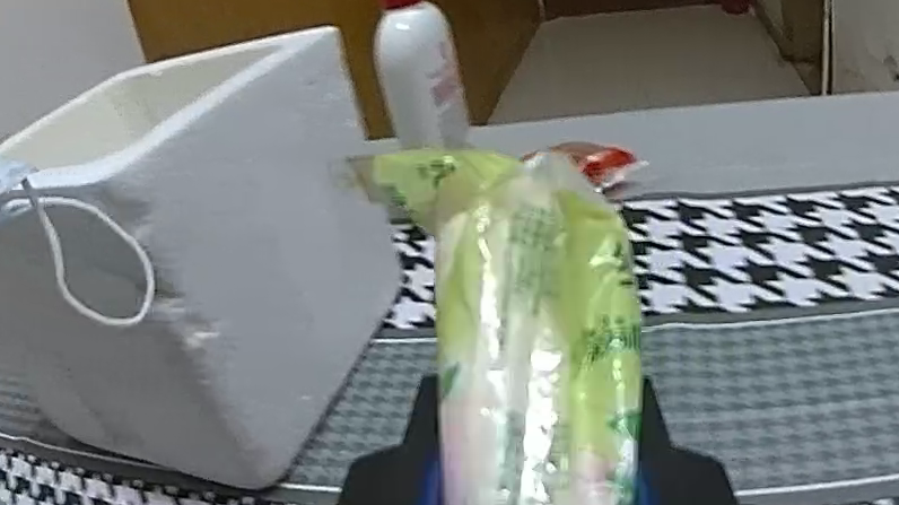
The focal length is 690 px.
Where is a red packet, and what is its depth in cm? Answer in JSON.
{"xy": [608, 158], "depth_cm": 46.2}
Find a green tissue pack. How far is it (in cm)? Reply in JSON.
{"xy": [540, 342], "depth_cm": 10.5}
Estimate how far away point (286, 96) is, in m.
0.297
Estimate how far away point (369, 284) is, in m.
0.369
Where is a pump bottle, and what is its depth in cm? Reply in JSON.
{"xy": [416, 71], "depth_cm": 41.9}
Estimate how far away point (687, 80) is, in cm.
276.2
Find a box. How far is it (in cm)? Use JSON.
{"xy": [195, 263], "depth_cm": 24.0}
